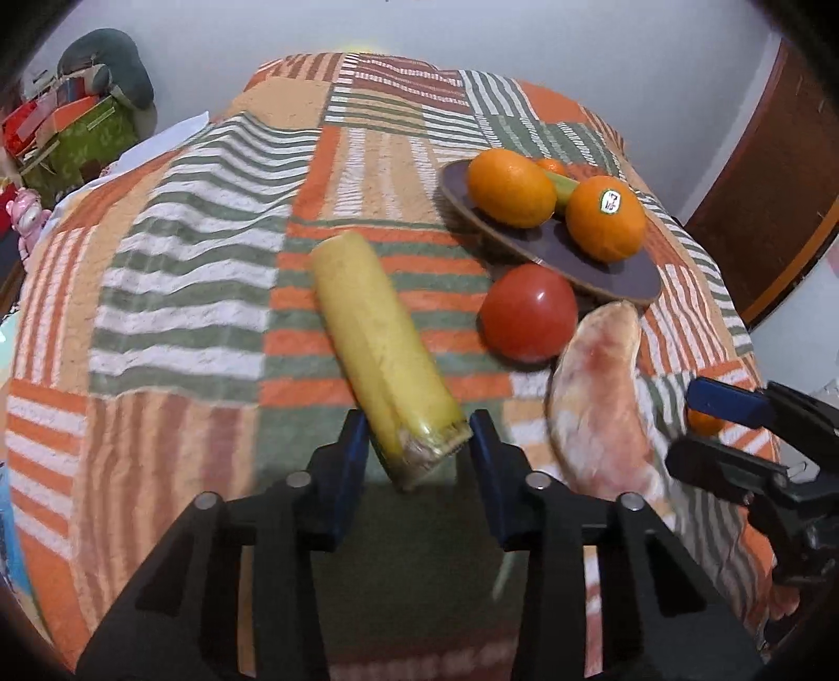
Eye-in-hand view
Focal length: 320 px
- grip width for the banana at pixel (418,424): 3 centimetres
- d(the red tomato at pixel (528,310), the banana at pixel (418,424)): 7 centimetres
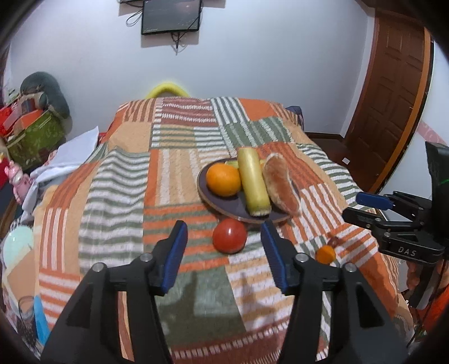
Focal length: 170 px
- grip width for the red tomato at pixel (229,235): 4 centimetres
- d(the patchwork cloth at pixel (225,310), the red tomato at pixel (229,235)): 10 centimetres
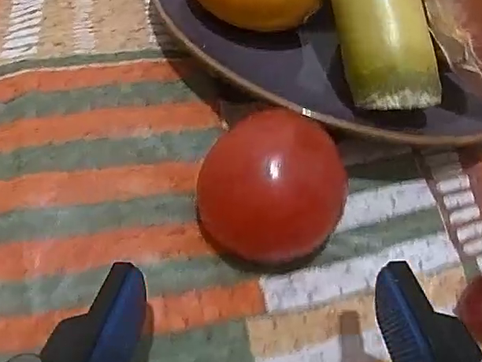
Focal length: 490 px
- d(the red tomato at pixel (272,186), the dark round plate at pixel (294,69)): 8 centimetres
